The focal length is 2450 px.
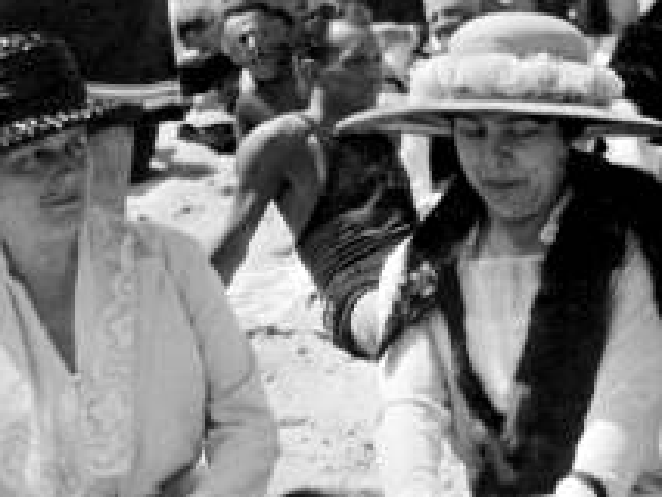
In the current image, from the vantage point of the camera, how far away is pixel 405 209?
7.31 metres

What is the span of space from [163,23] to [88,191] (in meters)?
1.42

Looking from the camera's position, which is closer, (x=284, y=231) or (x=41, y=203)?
(x=41, y=203)

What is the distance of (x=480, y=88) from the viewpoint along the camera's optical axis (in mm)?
4951

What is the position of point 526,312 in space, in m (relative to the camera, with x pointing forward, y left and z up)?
(5.01, -0.40, -0.13)

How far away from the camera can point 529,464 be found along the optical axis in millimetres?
4944

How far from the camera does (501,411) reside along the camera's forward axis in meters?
5.00

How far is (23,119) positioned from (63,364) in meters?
0.50

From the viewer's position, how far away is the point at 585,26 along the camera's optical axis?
14.9m

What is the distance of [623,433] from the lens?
4.82 metres

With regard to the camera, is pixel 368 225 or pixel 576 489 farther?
pixel 368 225

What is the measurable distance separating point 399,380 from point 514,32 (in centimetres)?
76

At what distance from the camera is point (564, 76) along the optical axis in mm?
4938

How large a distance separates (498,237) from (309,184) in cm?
260

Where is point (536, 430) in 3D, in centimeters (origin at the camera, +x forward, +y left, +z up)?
(495, -41, -37)

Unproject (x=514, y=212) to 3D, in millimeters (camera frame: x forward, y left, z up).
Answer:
(5007, -375, 73)

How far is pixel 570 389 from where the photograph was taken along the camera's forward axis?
16.2ft

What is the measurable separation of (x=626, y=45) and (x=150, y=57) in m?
2.16

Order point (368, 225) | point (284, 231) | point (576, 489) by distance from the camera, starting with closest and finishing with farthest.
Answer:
point (576, 489), point (368, 225), point (284, 231)

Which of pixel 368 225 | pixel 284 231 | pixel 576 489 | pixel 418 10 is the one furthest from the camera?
pixel 418 10

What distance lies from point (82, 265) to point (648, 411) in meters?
1.18

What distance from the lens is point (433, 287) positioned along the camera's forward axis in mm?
5033

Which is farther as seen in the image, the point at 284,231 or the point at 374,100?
the point at 284,231
